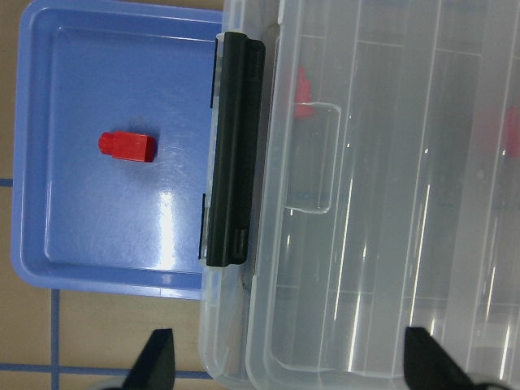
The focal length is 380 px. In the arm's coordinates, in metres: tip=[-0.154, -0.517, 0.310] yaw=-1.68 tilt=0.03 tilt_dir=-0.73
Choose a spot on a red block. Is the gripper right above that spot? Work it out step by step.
Red block: at (123, 145)
Spot straight below the gripper: (267, 223)
Error right in the picture ≈ -0.163 m
Error up in the picture ≈ 0.095 m
Picture right, in the arm's axes = (cos(yaw), sin(yaw)) = (cos(-1.68), sin(-1.68)) = (-0.109, -0.994)
Picture up, in the arm's axes = (-sin(yaw), cos(yaw)) = (0.994, -0.109)
Move = error right * picture right + error up * picture up = -0.163 * (-0.109, -0.994) + 0.095 * (0.994, -0.109) = (0.112, 0.152) m
Goal = tip + move = (-0.154, -0.517) + (0.112, 0.152) = (-0.042, -0.365) m
Length of the move = sqrt(0.112^2 + 0.152^2) = 0.189 m
Lined up (within 0.02 m)? 0.189 >= 0.02, so no
